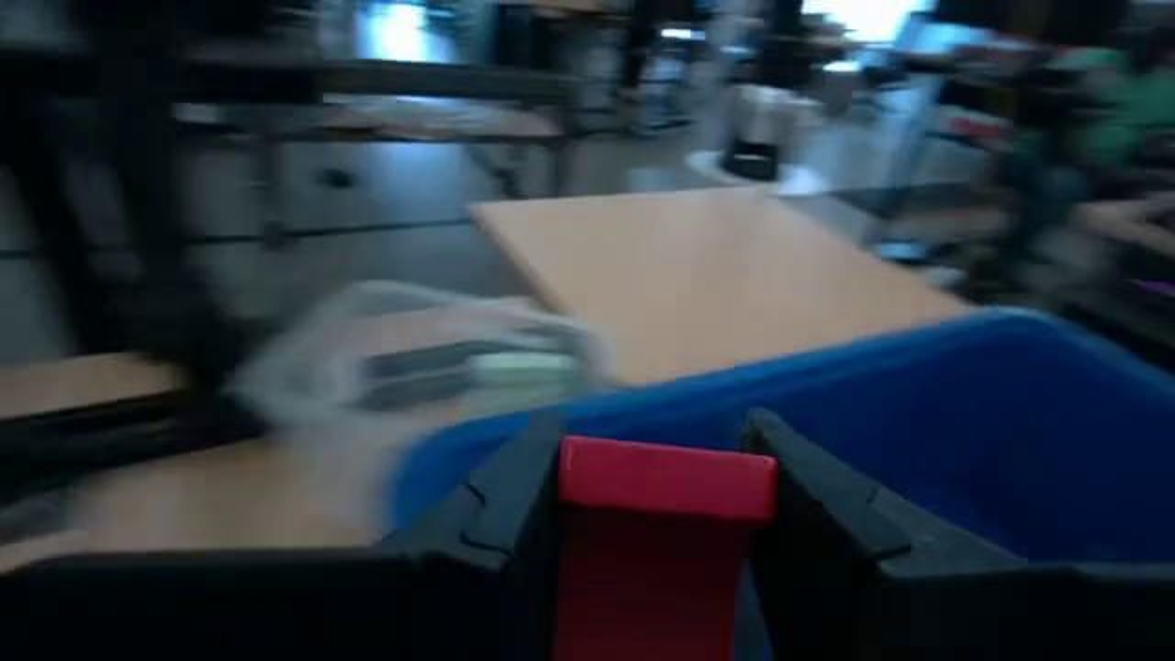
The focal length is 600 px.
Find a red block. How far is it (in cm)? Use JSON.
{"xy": [667, 505], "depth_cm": 8.0}
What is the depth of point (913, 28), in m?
2.082
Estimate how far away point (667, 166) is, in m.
3.254
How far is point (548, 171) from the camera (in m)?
2.487
